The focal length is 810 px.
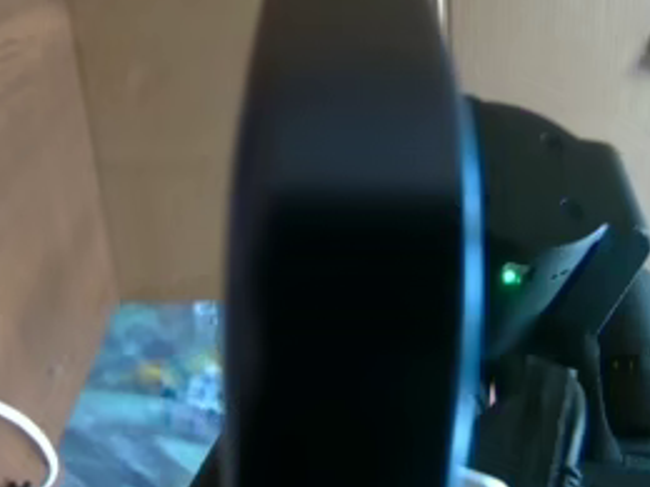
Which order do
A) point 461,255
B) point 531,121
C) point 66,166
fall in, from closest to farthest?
point 461,255
point 531,121
point 66,166

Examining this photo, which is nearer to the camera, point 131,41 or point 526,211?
point 526,211

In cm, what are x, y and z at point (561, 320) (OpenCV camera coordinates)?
(7.3, 2.4, 26.0)

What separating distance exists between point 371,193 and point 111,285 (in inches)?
41.18

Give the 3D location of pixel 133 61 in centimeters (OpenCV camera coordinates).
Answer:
(-23.2, -22.1, 95.7)

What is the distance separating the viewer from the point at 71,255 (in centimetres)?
91.0

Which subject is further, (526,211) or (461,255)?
(526,211)

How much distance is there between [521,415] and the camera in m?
0.28

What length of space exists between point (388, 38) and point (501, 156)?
182mm

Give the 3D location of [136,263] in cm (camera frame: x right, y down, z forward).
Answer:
(-25.6, 2.6, 109.3)

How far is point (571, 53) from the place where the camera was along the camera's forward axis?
3.137 ft

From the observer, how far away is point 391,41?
0.06 metres

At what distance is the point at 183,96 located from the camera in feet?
3.21

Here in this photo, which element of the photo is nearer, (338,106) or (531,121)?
(338,106)

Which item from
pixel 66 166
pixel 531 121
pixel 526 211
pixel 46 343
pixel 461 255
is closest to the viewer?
pixel 461 255

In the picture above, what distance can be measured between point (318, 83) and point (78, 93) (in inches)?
37.49

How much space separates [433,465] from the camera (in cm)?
5.6

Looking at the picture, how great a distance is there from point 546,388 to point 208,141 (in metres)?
0.78

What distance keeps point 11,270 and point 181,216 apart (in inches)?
13.40

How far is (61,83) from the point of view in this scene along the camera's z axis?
887mm

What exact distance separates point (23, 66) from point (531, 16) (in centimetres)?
56.6

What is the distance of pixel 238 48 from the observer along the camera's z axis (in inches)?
37.40

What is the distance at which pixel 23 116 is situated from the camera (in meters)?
0.78
